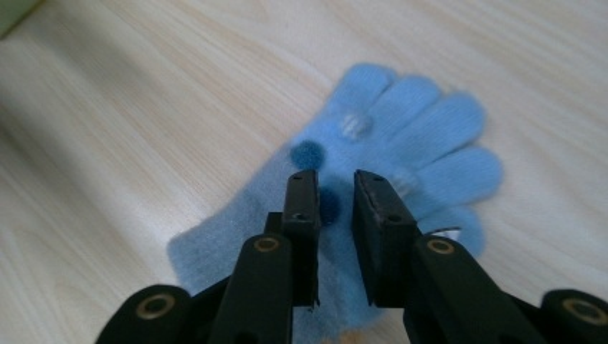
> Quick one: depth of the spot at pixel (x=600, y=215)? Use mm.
The spot at pixel (x=600, y=215) sits about 120 millimetres away.
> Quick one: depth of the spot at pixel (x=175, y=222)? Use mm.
The spot at pixel (x=175, y=222) sits about 148 millimetres away.
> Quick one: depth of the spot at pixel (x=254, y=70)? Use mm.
The spot at pixel (x=254, y=70) sits about 159 millimetres away.
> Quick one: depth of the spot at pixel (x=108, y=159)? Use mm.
The spot at pixel (x=108, y=159) sits about 161 millimetres away.
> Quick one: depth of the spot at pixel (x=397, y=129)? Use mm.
The spot at pixel (x=397, y=129) sits about 109 millimetres away.
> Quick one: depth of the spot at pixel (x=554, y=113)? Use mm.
The spot at pixel (x=554, y=113) sits about 131 millimetres away.
